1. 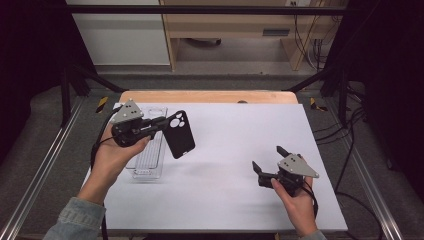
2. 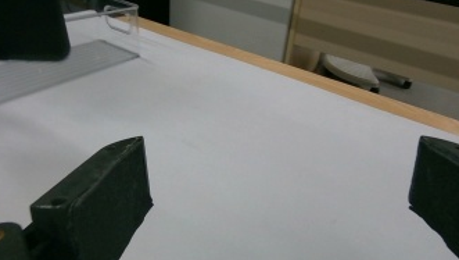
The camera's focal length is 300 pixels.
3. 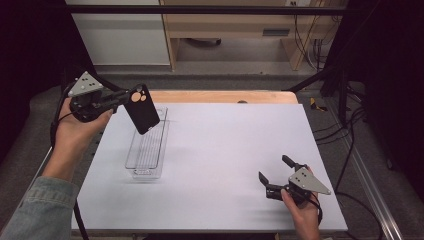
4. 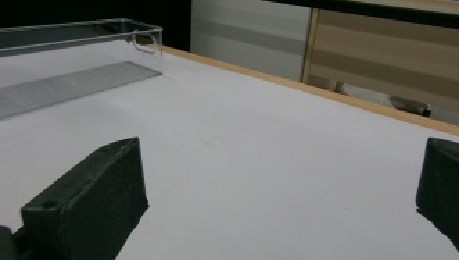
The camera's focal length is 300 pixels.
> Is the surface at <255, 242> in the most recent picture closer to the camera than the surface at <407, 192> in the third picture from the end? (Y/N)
Y
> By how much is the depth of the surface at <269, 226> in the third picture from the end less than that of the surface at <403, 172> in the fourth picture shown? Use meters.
0.057
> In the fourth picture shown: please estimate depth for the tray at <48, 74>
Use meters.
0.368
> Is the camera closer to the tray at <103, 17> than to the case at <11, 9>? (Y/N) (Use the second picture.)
N
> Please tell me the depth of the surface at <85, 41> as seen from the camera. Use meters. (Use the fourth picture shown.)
0.386
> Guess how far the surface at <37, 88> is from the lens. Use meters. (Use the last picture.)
0.365
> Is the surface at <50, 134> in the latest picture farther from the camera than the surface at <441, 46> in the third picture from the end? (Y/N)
N
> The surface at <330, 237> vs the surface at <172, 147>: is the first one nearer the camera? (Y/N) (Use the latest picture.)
Y
